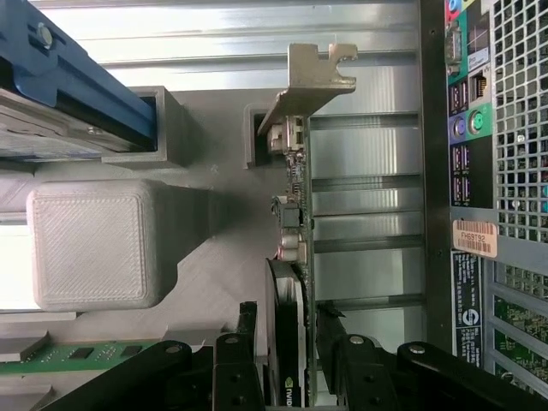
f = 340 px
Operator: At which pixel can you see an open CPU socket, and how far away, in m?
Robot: Not in the image
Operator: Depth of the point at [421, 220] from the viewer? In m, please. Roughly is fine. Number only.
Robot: 0.21
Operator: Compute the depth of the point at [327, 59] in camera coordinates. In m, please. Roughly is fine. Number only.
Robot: 0.09
